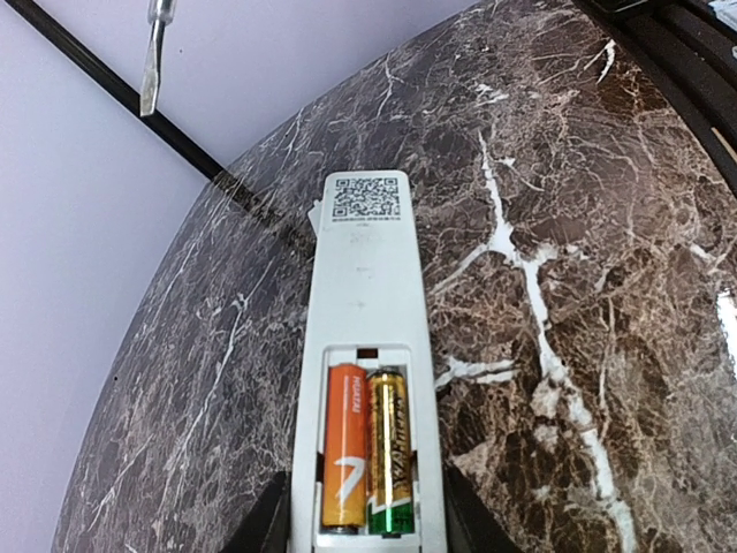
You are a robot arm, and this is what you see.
Looking at this photo, what's the depth of the spot at pixel <523, 216>?
18.2 centimetres

camera to the spot at pixel <656, 177> distance pls
13.8 centimetres

If you measured from the camera, would the spot at pixel <675, 457> or the spot at pixel <568, 236> be closer?
the spot at pixel <675, 457>

Tell me how much more distant the spot at pixel <28, 313> is than the spot at pixel <583, 60>.
24.5 centimetres

I'd like to know the distance between the spot at pixel <583, 60> and the spot at pixel <568, 236>.
15.6 centimetres

depth of the spot at pixel <181, 524>
21.1 centimetres

The spot at pixel <675, 457> from the spot at pixel <523, 216>, distance?
13.0 centimetres

